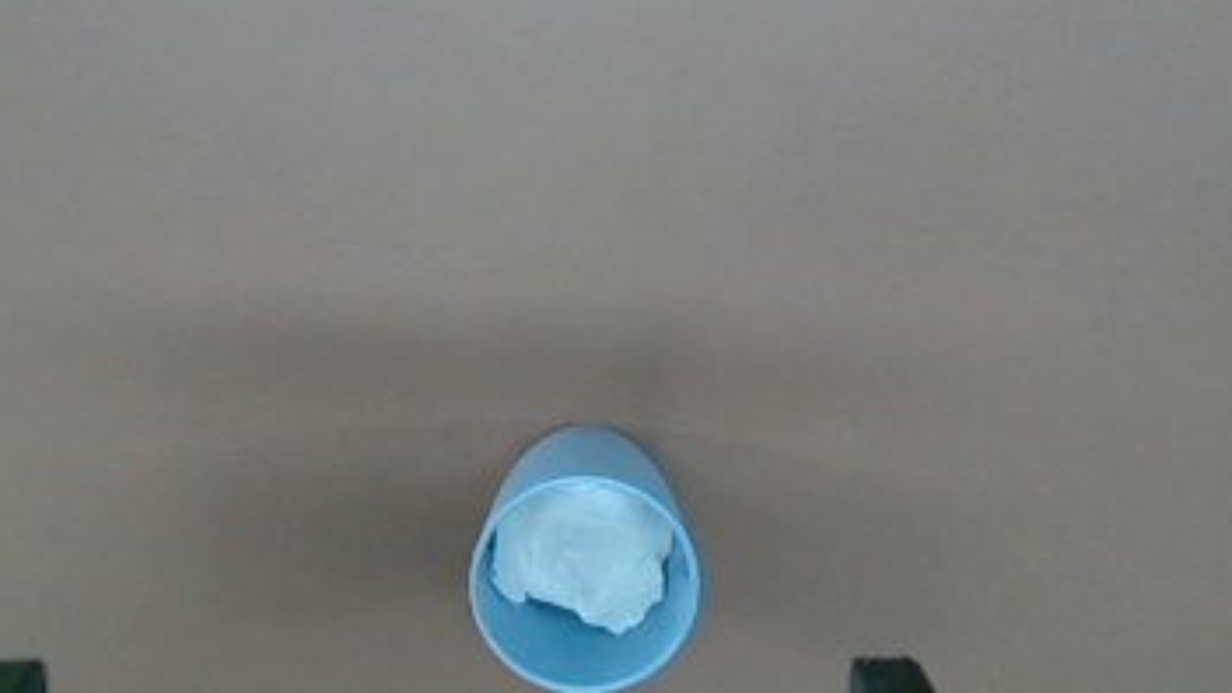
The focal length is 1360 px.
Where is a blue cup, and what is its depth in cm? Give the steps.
Location: (540, 642)
Opposite edges: (474, 561), (698, 561)
Size in the image = 698 - 474 = 224 px
Physical size ≈ 8.4 cm
Depth = focal length * physical size / size in the image = 1360 * 8.4 / 224 = 51.0 cm
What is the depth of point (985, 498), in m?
0.57
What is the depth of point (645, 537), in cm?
51.3
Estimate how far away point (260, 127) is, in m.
0.56
